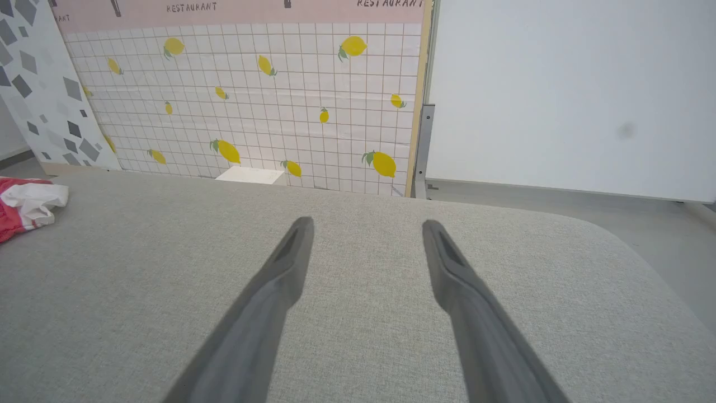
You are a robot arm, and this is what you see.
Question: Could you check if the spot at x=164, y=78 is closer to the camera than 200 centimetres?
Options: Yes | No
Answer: Yes

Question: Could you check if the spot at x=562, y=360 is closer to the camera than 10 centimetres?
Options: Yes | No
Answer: No

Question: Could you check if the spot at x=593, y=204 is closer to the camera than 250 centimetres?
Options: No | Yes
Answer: Yes

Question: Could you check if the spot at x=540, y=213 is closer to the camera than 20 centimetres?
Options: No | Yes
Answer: No

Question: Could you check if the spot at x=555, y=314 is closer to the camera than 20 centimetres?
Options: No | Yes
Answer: No

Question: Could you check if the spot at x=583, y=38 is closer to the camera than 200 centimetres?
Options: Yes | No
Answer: Yes

